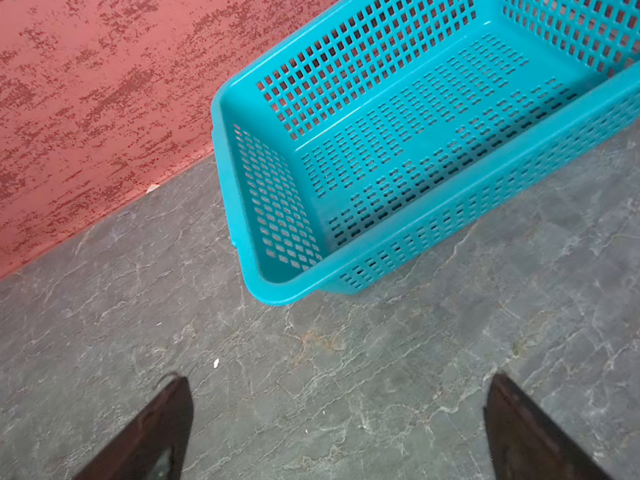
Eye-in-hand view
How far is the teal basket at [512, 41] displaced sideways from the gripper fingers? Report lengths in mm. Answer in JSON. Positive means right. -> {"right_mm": 192}
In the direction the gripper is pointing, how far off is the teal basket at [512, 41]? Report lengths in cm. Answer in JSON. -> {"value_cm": 36.1}
